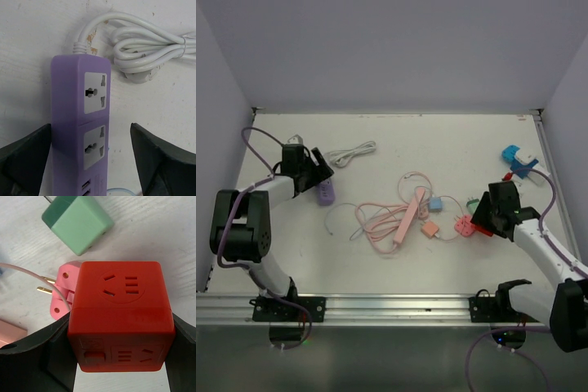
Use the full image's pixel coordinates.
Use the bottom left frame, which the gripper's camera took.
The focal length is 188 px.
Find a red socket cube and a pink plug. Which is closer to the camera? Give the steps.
Red socket cube: at (119, 296), depth ≈ 11.1 cm
Pink plug: at (64, 284), depth ≈ 17.8 cm
Depths: 11.1 < 17.8
Closer to the camera: red socket cube
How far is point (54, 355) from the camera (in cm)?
8.7
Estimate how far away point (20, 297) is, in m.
0.21
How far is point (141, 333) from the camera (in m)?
0.10
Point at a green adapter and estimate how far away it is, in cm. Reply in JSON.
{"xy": [79, 218], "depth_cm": 14.5}
